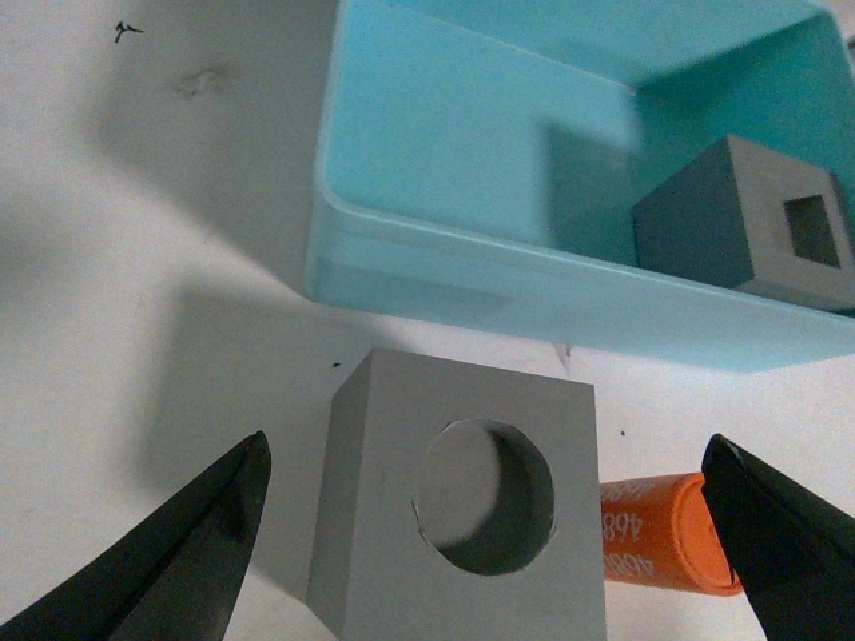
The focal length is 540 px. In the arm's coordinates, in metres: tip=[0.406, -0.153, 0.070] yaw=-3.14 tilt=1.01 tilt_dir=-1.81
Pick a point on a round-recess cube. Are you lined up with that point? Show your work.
Round-recess cube: pixel (462, 516)
Going straight down, the gripper lands at: (368, 491)
Error right in the picture ≈ 0.037 m
Error up in the picture ≈ -0.004 m
Picture right, in the arm's axes = (cos(yaw), sin(yaw)) = (cos(-3.14), sin(-3.14)) = (-1.000, -0.002)
Picture up, in the arm's axes = (-sin(yaw), cos(yaw)) = (0.002, -1.000)
Move = error right × picture right + error up × picture up = 0.037 × (-1.000, -0.002) + (-0.004) × (0.002, -1.000) = (-0.037, 0.004) m
Goal = tip + move = (0.406, -0.153) + (-0.037, 0.004) = (0.369, -0.149) m
Length of the move = √((-0.037)² + 0.004²) = 0.037 m
Lined up (within 0.02 m)? 0.037 ≥ 0.02, so no
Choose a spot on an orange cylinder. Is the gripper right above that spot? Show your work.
Orange cylinder: pixel (664, 536)
Going straight down, the gripper lands at: (368, 491)
Error right in the picture ≈ 0.117 m
Error up in the picture ≈ -0.007 m
Picture right, in the arm's axes = (cos(yaw), sin(yaw)) = (cos(-3.14), sin(-3.14)) = (-1.000, -0.002)
Picture up, in the arm's axes = (-sin(yaw), cos(yaw)) = (0.002, -1.000)
Move = error right × picture right + error up × picture up = 0.117 × (-1.000, -0.002) + (-0.007) × (0.002, -1.000) = (-0.117, 0.007) m
Goal = tip + move = (0.406, -0.153) + (-0.117, 0.007) = (0.289, -0.146) m
Length of the move = √((-0.117)² + 0.007²) = 0.117 m
Lined up (within 0.02 m)? 0.117 ≥ 0.02, so no
